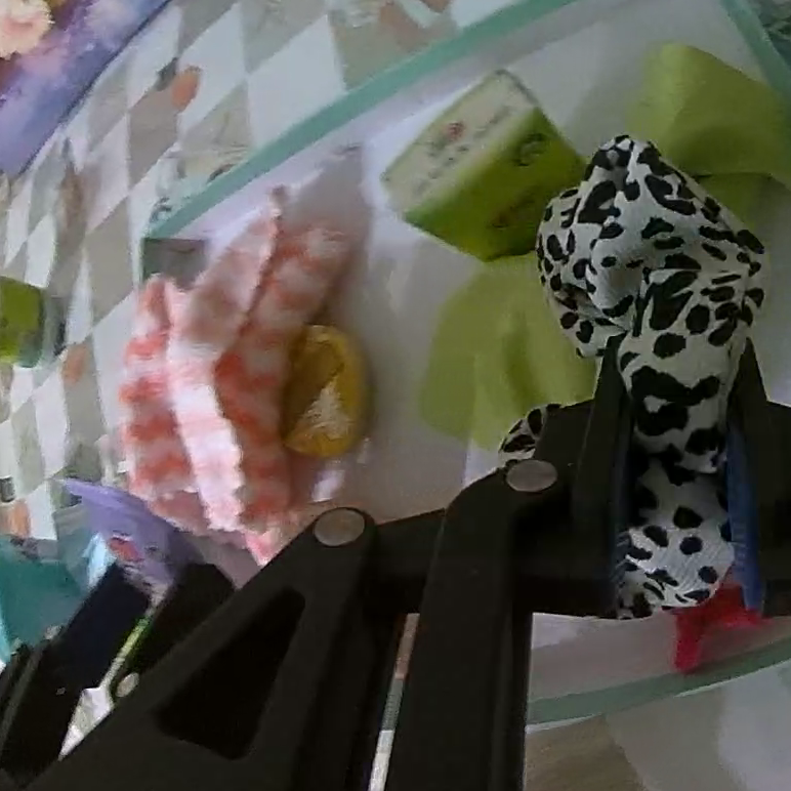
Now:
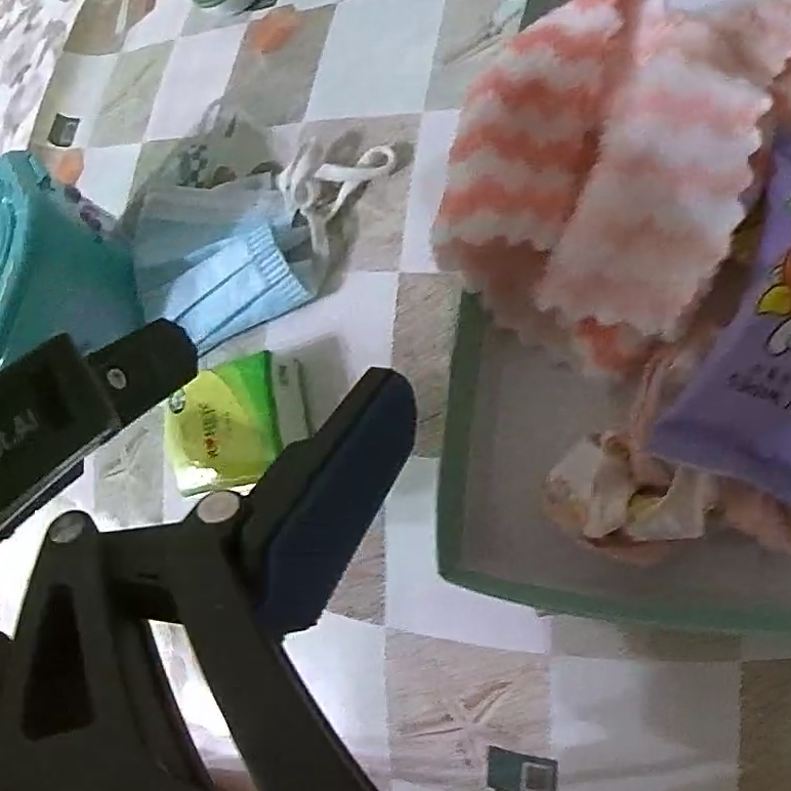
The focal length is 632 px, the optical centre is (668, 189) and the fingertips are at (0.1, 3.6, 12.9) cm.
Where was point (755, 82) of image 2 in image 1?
[222, 331]
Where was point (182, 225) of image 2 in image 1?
[77, 533]
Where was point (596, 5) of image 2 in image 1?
[143, 310]
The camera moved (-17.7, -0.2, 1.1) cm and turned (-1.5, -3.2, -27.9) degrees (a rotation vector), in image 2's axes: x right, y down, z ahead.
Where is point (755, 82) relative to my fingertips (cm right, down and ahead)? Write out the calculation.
In image 1: (222, 331)
Lens distortion: too large to triangulate
Depth by eye ≈ 18.2 cm
Right of the camera = (x - centre x) × depth / focal length = (755 - 668) × 18.2 / 632 = 2.5 cm
Down from the camera = (y - centre y) × depth / focal length = (82 - 189) × 18.2 / 632 = -3.1 cm
From the fingertips = (right, down, depth) - fingertips = (2.5, -3.1, 18.2) - (0.1, 3.6, 12.9) = (2.4, -6.7, 5.3) cm
Between the fingers? no
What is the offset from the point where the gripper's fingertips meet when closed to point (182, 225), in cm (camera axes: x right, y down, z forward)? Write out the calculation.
In image 1: (77, 533)
Lens distortion: too large to triangulate
Depth by eye ≈ 20.5 cm
Right of the camera ≈ -20.2 cm
Down from the camera ≈ 1.5 cm
From the fingertips = (right, down, depth) - fingertips = (-20.2, 1.5, 20.5) - (0.1, 3.6, 12.9) = (-20.3, -2.1, 7.6) cm
Between the fingers? no
